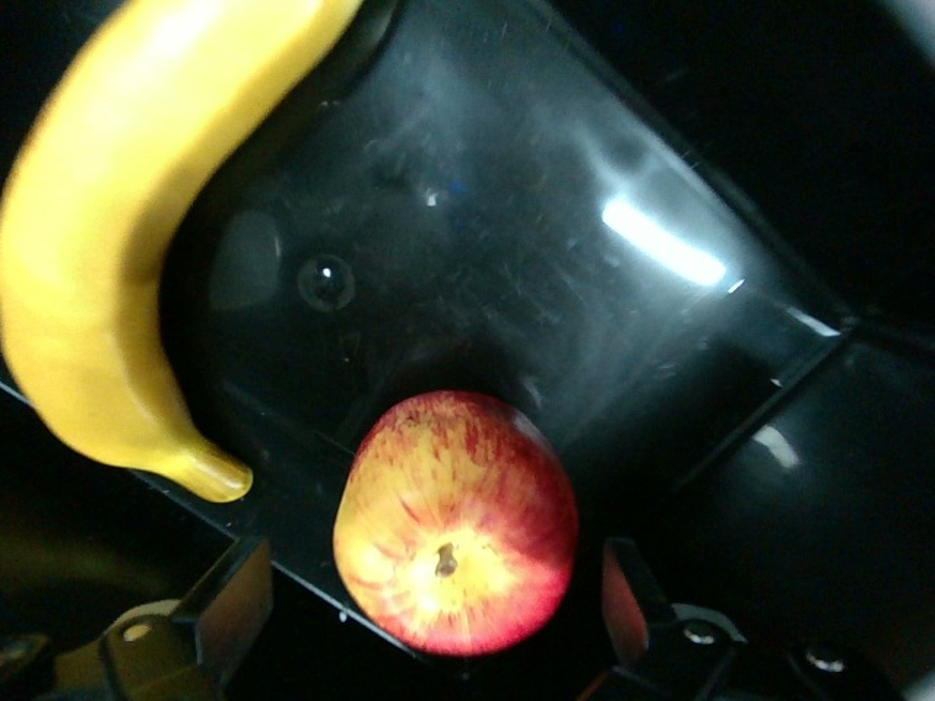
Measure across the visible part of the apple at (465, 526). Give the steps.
Real span ≈ 6.6 cm
Opposite edges: (345, 490), (573, 559)
Apparent span = √((573 − 345)² + (559 − 490)²) = 238 px
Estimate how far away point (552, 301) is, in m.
0.194
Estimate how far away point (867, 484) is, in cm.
15.8
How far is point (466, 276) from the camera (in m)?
0.192
